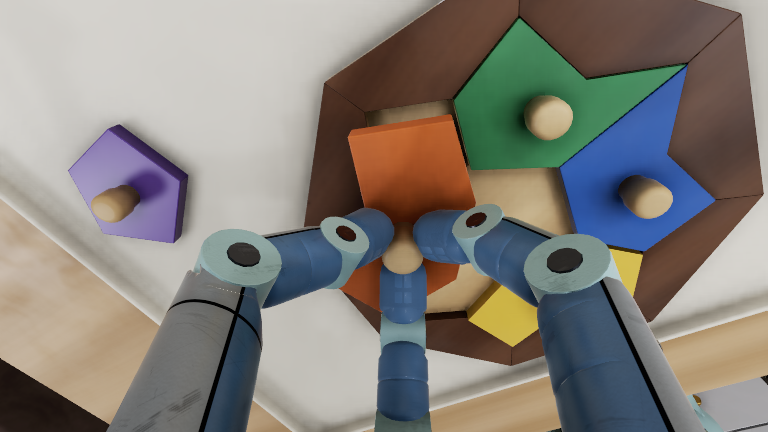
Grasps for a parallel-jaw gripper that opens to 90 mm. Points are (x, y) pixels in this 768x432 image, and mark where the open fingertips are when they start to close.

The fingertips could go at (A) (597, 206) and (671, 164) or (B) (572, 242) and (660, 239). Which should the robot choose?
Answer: A

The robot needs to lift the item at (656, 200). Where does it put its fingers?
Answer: [[599, 219], [673, 155]]

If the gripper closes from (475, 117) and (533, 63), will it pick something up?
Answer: No

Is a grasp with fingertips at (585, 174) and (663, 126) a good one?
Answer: No

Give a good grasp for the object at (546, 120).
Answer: [[507, 150], [575, 70]]

